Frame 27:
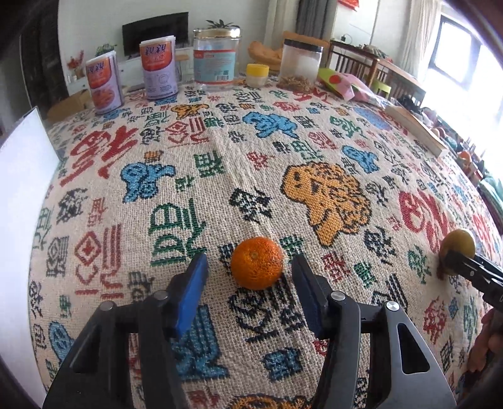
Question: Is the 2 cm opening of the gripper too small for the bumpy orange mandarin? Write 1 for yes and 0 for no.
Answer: 1

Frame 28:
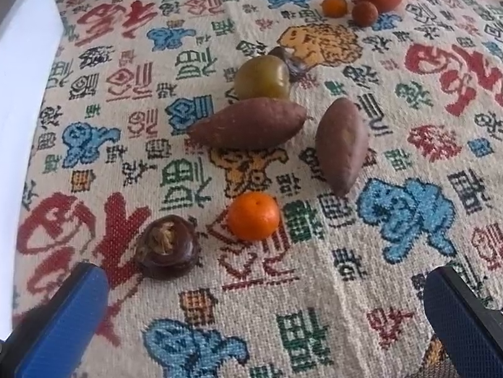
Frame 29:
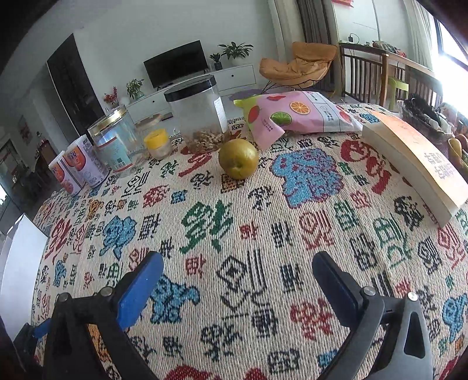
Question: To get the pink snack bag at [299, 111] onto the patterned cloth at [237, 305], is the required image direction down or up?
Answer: down

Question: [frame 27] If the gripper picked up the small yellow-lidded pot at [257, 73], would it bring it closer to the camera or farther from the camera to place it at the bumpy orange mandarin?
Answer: closer

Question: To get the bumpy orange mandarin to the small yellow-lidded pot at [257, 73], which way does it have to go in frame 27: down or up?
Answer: up

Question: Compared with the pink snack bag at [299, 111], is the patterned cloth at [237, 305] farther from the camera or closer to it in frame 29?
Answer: closer

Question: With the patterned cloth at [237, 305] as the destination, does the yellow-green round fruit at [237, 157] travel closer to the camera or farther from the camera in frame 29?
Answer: closer

